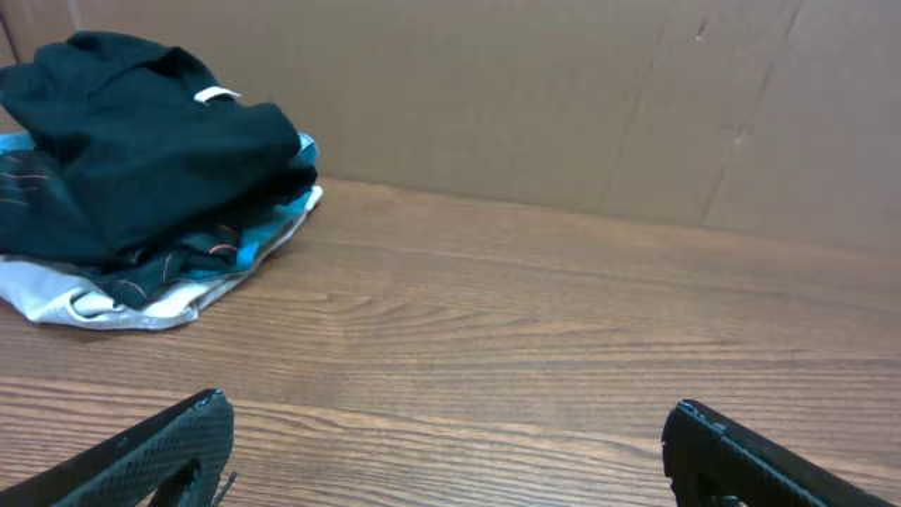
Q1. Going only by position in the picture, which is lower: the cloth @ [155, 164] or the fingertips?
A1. The fingertips.

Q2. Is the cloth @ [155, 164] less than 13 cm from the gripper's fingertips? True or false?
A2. False.

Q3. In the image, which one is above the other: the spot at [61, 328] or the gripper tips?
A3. The spot at [61, 328].

